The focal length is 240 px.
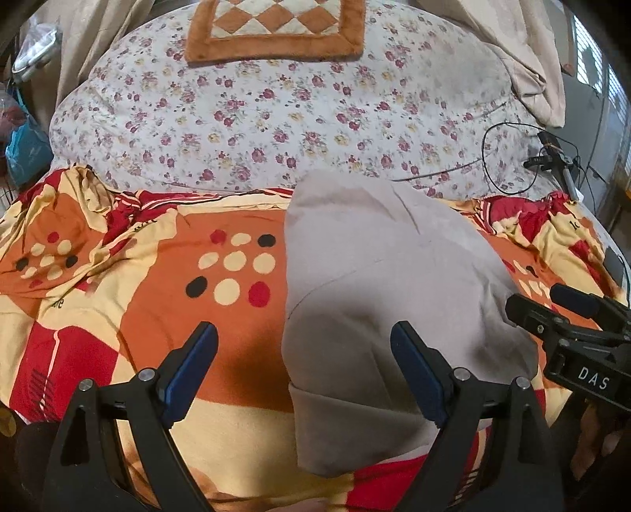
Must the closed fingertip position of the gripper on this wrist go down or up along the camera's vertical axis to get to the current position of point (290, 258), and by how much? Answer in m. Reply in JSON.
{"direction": "up", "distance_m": 0.034}

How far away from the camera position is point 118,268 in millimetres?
264

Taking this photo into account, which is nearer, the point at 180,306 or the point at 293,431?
the point at 293,431

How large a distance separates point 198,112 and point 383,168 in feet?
1.312

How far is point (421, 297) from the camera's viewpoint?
16.6cm

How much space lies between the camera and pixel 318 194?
255mm

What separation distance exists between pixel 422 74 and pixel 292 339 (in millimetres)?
604

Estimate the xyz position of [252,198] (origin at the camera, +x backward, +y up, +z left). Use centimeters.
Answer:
(-43.3, 10.8, 9.2)

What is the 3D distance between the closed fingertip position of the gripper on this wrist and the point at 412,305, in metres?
0.085

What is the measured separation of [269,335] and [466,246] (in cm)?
21.2

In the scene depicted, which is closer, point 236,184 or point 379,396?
point 379,396

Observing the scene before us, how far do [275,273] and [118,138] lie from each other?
0.514 meters

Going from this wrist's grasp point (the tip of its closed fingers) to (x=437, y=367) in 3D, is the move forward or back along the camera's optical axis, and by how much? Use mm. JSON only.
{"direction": "back", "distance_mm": 57}

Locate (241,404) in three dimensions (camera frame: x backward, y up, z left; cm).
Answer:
(-16.7, -12.1, 5.0)

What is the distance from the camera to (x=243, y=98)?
0.406 m

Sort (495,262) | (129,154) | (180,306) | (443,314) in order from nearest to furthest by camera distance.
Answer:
(443,314), (495,262), (180,306), (129,154)

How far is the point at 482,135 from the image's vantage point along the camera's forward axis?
43.4 cm

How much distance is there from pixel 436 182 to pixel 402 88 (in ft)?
0.766

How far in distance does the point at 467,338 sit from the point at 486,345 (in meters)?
0.020

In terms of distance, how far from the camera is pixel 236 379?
0.597ft

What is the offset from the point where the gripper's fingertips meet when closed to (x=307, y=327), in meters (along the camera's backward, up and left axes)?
(-0.031, -0.013, -0.003)

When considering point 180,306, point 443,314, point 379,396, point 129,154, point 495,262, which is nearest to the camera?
point 379,396

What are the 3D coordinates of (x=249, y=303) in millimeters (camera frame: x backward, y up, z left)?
(-238, -47, 54)

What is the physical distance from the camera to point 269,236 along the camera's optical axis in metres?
0.334

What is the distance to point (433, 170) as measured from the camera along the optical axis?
446 millimetres

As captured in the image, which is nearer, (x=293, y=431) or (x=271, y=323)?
(x=293, y=431)

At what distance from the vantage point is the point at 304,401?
128 millimetres
